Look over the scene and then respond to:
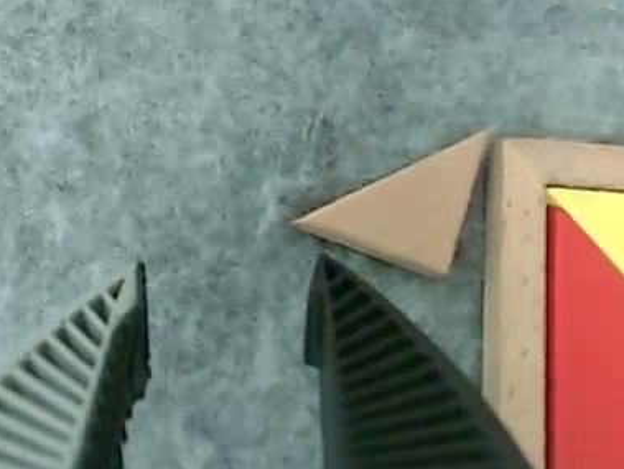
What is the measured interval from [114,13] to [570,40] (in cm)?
10.2

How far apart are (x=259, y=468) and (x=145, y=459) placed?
0.023 metres

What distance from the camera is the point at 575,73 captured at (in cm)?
17.6

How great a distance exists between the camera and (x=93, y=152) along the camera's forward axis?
15.0 centimetres

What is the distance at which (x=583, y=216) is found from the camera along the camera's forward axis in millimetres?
166

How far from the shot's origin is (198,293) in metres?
0.153

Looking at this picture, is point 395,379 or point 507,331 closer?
point 395,379

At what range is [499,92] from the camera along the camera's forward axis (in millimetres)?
172

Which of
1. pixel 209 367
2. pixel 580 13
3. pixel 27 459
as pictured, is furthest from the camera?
pixel 580 13

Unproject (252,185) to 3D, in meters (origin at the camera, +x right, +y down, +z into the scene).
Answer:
(-0.012, -0.010, 0.157)

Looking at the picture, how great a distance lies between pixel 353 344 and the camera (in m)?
0.108

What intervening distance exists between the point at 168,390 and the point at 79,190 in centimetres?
4.5

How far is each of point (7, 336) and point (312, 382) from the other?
62 mm

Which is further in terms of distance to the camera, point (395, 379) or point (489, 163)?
point (489, 163)

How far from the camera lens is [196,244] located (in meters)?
0.153

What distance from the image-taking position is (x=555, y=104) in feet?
0.572

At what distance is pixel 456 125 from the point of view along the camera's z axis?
169 mm

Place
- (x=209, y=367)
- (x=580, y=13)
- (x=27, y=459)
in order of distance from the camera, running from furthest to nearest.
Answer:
(x=580, y=13) → (x=209, y=367) → (x=27, y=459)

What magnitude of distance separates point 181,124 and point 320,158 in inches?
1.20

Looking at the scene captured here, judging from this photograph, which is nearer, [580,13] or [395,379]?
[395,379]

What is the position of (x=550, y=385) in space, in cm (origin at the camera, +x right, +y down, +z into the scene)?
(4.8, 3.1, 16.3)

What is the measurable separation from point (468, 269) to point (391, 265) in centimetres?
1.7

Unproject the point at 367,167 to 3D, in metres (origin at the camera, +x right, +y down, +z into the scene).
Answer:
(0.012, -0.015, 0.164)
